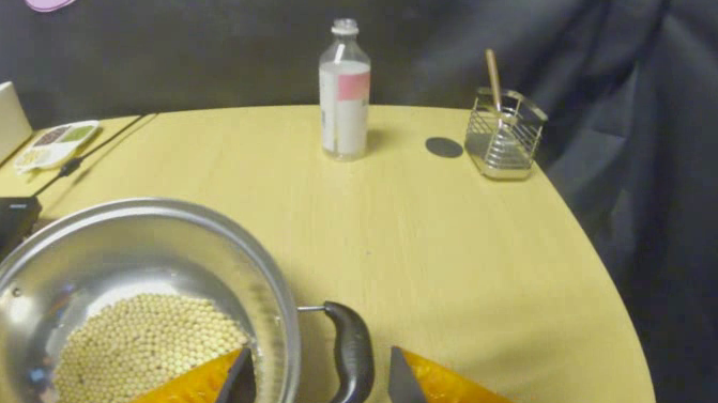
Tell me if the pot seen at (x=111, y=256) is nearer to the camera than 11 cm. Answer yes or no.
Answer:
no
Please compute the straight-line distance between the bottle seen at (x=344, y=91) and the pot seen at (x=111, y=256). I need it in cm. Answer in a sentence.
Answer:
The distance of the bottle seen at (x=344, y=91) from the pot seen at (x=111, y=256) is about 31.7 cm.
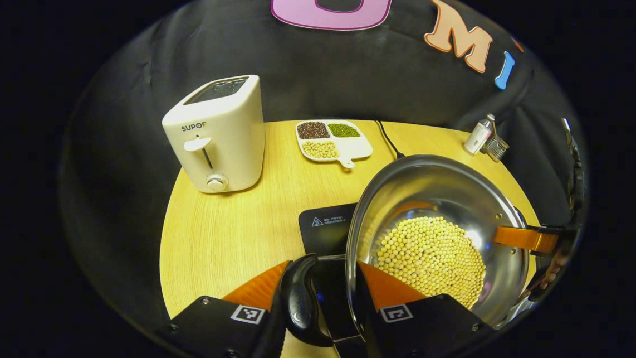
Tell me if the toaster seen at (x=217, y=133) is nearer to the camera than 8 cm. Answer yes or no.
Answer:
no
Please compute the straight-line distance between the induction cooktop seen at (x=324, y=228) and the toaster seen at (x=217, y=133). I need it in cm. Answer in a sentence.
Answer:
The distance of the induction cooktop seen at (x=324, y=228) from the toaster seen at (x=217, y=133) is about 17.3 cm.
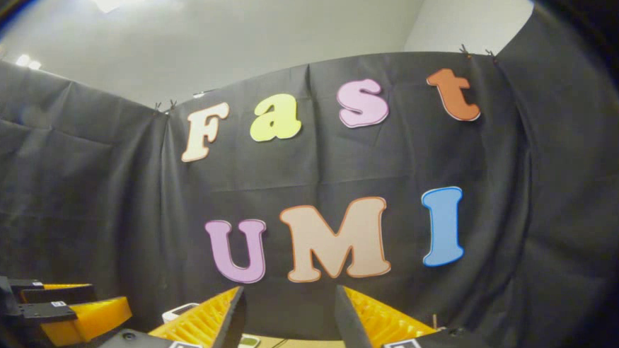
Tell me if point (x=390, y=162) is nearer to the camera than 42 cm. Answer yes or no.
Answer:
no
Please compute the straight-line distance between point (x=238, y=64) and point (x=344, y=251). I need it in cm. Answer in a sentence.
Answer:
The distance of point (x=238, y=64) from point (x=344, y=251) is about 134.8 cm.
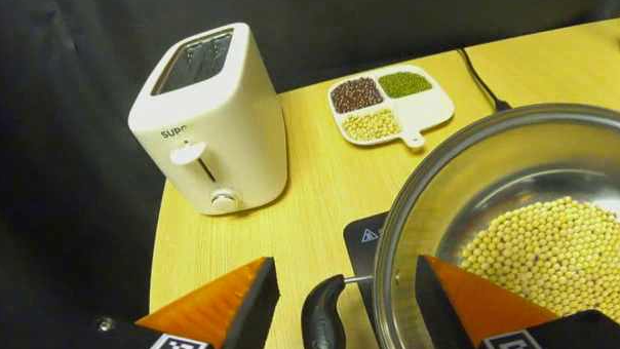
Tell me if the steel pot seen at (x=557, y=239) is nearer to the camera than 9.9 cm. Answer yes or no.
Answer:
no
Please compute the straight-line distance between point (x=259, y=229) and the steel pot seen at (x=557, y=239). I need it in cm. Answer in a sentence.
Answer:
The distance of point (x=259, y=229) from the steel pot seen at (x=557, y=239) is about 27.2 cm.
